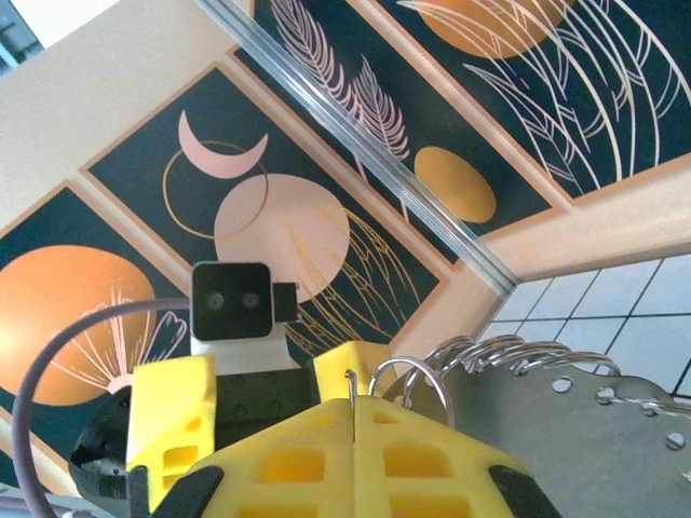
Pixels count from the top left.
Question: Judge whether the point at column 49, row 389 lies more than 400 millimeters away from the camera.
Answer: Yes

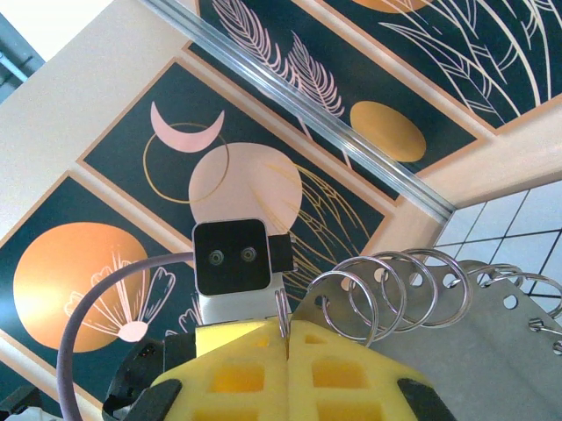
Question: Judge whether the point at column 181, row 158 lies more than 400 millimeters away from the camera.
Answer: Yes

